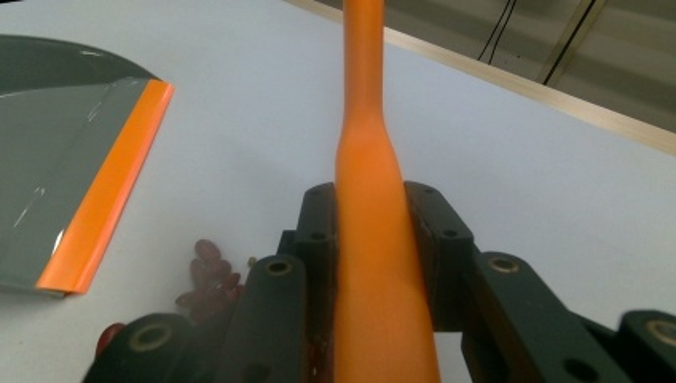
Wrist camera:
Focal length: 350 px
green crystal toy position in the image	green crystal toy not found
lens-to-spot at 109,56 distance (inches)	9.9
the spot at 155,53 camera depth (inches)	11.9
